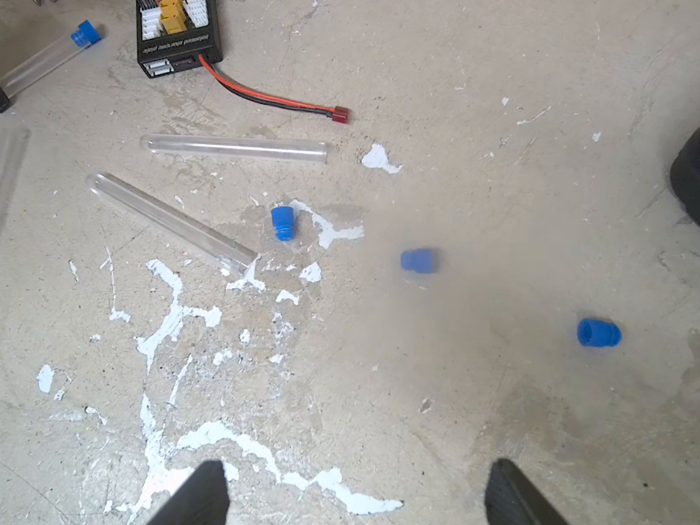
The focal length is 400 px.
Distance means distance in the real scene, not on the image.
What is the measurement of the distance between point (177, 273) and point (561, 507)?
0.280 m

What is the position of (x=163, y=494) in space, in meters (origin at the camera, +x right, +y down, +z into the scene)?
(-0.113, 0.132, 0.247)

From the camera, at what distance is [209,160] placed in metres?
0.320

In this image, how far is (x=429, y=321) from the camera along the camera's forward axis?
266 mm

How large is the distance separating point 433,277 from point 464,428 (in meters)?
0.091

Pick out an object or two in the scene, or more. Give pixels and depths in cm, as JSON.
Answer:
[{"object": "table", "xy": [70, 209], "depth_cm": 31.6}, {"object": "black connector board", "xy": [169, 15], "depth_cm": 34.1}]

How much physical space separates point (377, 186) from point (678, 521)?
257 millimetres

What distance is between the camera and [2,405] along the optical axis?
27.2 centimetres

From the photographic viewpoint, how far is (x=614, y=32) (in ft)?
1.074

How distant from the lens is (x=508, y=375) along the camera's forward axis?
251mm

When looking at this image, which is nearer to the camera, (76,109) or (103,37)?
(76,109)

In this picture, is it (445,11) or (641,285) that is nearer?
(641,285)

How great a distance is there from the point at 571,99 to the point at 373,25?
0.174m

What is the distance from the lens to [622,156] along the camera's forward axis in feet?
0.957

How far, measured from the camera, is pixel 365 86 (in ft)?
1.083

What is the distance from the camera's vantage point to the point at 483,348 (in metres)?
0.258

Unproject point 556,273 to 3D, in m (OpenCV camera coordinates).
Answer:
(0.139, 0.007, 0.269)

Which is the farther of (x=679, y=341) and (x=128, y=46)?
(x=128, y=46)
